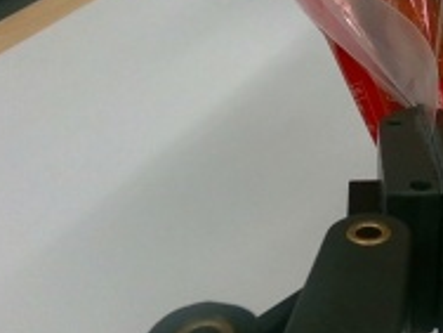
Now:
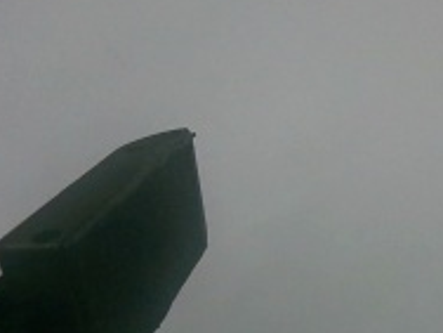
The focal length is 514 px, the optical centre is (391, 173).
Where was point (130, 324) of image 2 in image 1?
on the gripper
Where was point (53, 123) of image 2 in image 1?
out of view
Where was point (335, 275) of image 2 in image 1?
out of view
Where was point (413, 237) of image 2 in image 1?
out of view
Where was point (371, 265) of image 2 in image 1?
out of view
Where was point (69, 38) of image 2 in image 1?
out of view
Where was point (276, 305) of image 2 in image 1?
out of view
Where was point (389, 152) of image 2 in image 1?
out of view
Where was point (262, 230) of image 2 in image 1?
out of view
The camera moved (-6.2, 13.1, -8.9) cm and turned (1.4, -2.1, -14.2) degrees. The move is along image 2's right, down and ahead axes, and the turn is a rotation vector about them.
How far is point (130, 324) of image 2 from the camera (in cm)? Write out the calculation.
Match in image 1: it moves with the camera, so can't triangulate
Estimated depth ~ 7.1 cm
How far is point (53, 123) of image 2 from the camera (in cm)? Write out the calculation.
Match in image 1: out of view, so can't triangulate
Estimated depth ~ 21.0 cm
